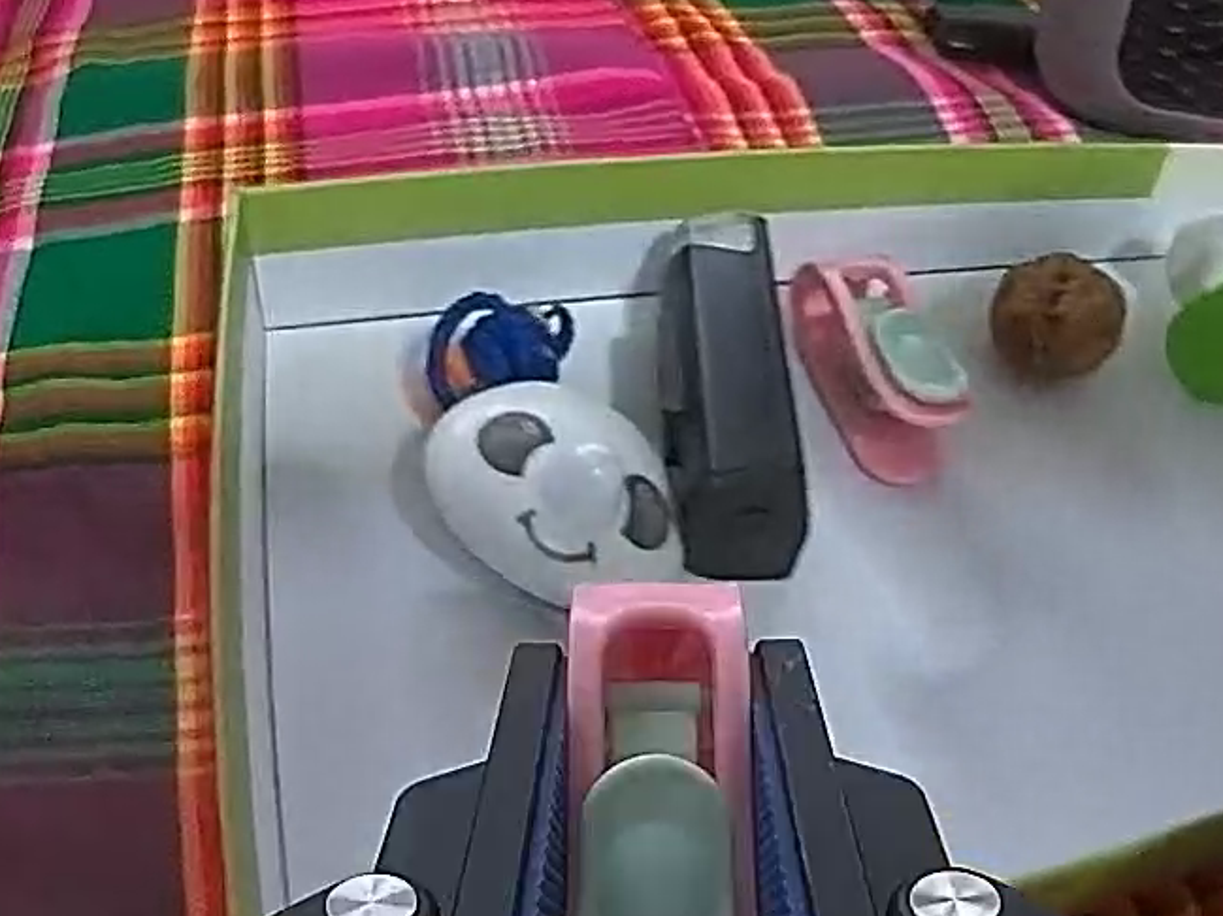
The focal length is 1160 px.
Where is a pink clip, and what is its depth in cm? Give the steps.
Position in the image: (890, 432)
Endpoints: (826, 262), (932, 475)
Span in pixels = √((932 − 826)² + (475 − 262)²) = 238 px
True span ≈ 4.5 cm
Distance = focal length × true span / span in pixels = 1160 × 4.5 / 238 = 21.9 cm
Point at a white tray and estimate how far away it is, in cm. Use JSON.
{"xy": [1108, 687], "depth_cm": 18.4}
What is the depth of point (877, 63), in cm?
31.6
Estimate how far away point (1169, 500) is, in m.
0.214
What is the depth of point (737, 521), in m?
0.180
